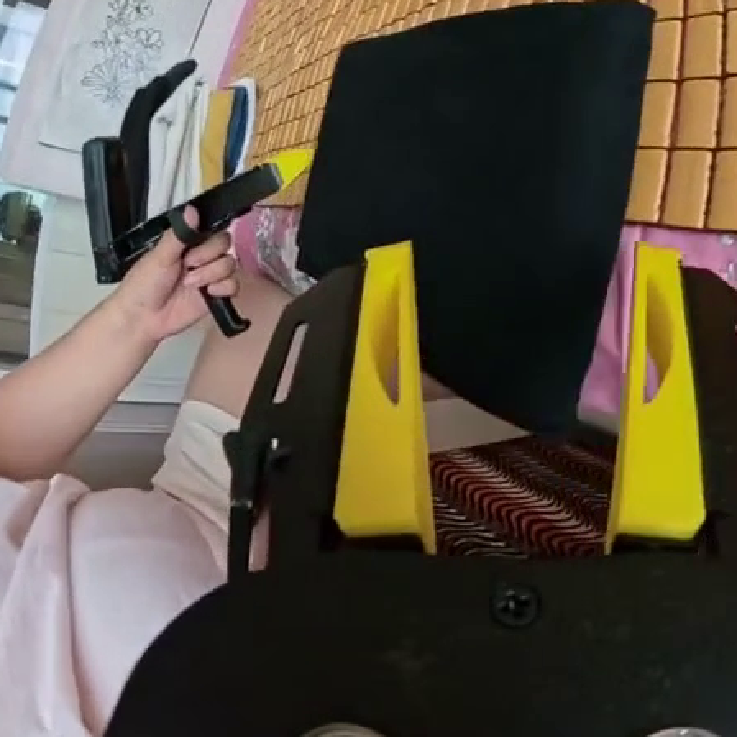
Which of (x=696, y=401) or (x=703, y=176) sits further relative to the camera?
(x=703, y=176)

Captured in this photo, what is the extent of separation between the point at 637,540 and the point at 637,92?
0.191m

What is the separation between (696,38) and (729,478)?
0.215 metres

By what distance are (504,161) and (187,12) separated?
4.124 ft

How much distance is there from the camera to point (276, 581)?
0.200 feet

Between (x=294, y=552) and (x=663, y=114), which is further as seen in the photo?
(x=663, y=114)

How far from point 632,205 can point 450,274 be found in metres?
0.105

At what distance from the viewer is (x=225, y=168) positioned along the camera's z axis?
710 millimetres

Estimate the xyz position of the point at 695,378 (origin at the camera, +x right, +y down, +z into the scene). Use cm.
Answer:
(5.6, 0.5, 6.8)

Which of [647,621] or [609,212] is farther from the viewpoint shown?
[609,212]

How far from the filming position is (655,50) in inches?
6.28

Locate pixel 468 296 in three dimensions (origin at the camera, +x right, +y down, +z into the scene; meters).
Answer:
(0.052, -0.037, 0.238)

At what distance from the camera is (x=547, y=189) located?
18.9cm

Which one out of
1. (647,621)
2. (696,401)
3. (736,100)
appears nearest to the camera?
(647,621)

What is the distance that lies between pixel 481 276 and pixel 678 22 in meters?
0.172

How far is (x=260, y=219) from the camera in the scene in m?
0.627

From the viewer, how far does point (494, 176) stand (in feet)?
0.700

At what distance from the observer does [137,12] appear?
93.3cm

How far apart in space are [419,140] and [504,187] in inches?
3.13

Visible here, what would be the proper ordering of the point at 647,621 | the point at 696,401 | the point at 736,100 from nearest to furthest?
the point at 647,621 → the point at 696,401 → the point at 736,100

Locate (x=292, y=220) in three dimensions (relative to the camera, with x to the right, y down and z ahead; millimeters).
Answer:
(-94, -166, 531)

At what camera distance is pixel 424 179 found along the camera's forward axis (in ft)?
0.846

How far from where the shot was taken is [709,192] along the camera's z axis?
14.7cm
